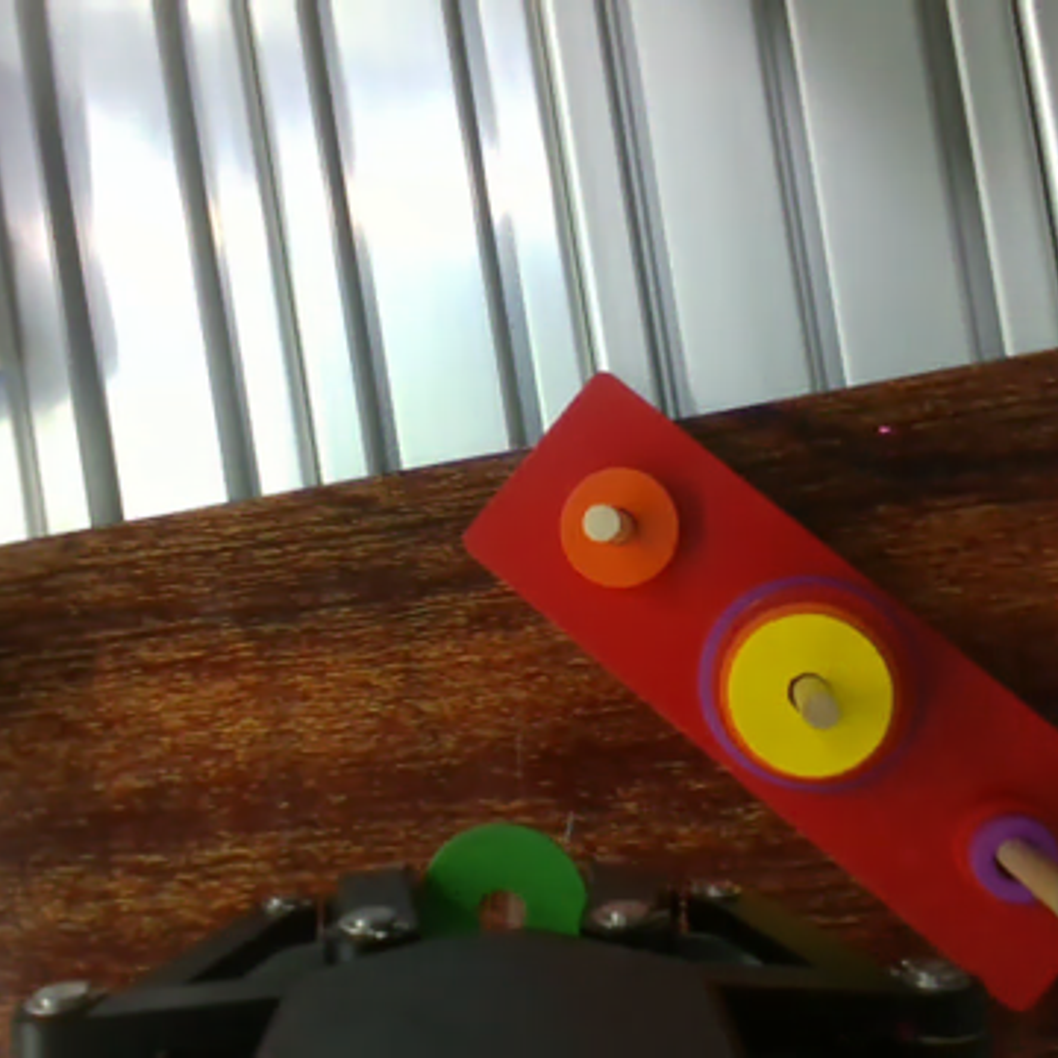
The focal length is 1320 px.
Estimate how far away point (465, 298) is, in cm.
35.3
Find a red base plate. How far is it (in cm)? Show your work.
Position in the image: (980, 759)
Opposite edges: (742, 781), (893, 600)
Size in the image = √((893 − 742)² + (781 − 600)²) = 236 px
Real size ≈ 5.6 cm
Distance = focal length × real size / size in the image = 1320 × 5.6 / 236 = 31.3 cm
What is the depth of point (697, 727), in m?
0.33
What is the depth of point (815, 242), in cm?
34.0
